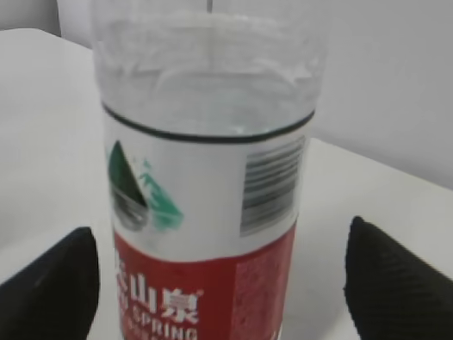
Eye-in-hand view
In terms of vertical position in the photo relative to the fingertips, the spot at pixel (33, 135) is further up.
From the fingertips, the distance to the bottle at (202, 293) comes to 1.6 centimetres.
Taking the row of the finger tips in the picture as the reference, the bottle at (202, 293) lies below it.
